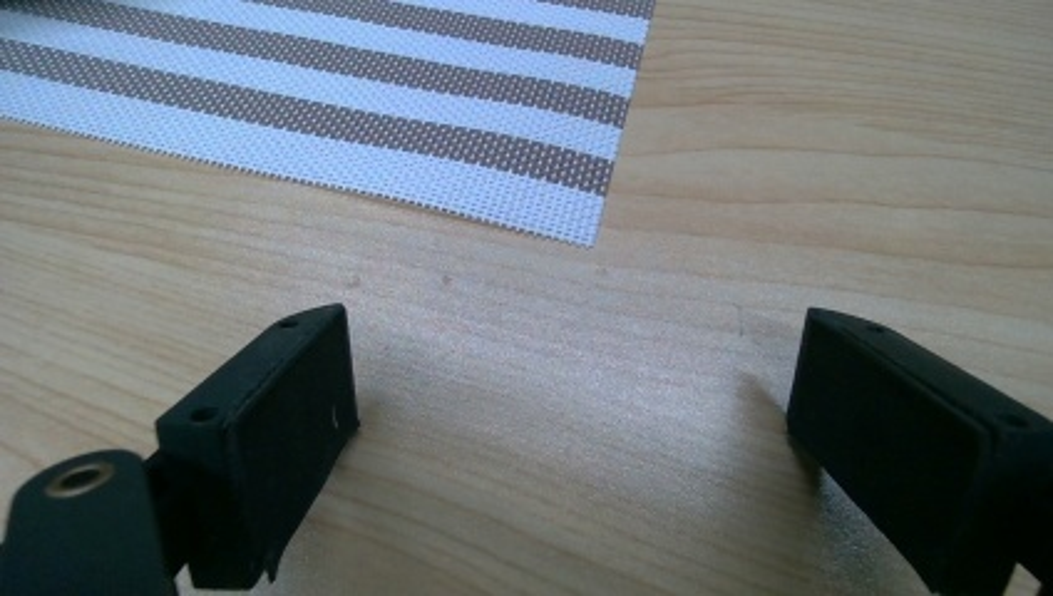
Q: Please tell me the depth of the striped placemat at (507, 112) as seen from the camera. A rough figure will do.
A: 0.14 metres
